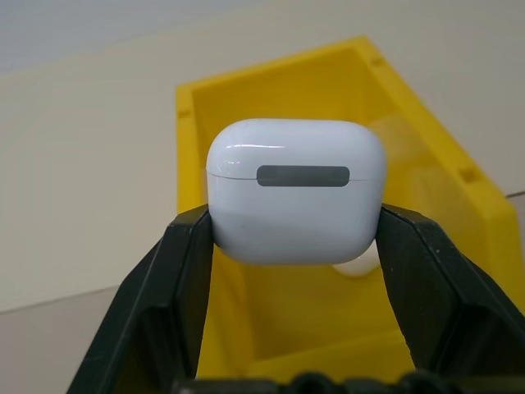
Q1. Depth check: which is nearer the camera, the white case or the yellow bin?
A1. The white case.

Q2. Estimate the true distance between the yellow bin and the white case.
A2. Around 6.8cm.

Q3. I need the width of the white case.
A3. Around 4.8cm.

